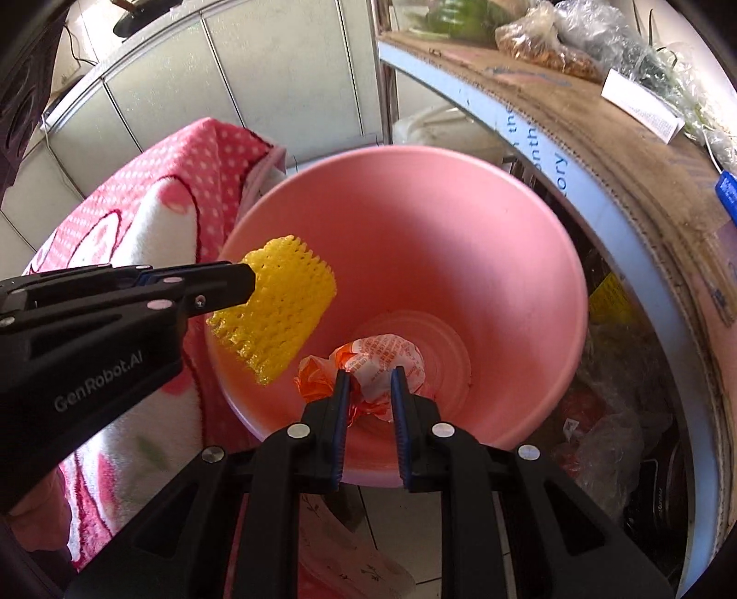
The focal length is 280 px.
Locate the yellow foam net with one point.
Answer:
(276, 314)

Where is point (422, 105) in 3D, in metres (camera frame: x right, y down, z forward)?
(0.197, -0.738, 0.855)

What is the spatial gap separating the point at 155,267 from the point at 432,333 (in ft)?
1.022

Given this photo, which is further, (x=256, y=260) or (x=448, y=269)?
(x=448, y=269)

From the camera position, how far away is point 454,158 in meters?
0.187

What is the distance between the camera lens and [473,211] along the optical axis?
21.0 cm

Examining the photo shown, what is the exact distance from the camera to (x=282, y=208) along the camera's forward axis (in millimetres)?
199

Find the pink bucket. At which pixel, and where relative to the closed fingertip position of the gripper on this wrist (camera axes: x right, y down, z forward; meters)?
(529, 257), offset (0.112, -0.069, 0.048)

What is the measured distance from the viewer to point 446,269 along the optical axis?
0.922ft

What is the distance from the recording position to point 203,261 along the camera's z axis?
176 millimetres

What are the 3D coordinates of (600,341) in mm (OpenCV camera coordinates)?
(289, 47, 266)

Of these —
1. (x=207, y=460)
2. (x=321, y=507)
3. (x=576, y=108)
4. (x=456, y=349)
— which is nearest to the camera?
(x=207, y=460)

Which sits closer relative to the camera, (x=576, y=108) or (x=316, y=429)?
(x=316, y=429)

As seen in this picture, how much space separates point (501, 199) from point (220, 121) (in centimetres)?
29.1

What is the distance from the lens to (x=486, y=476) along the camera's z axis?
0.057 meters

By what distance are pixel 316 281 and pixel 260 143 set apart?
0.740 ft

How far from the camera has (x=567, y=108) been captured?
110 millimetres

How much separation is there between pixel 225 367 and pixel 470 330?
0.882 ft

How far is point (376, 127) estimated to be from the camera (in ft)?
3.006
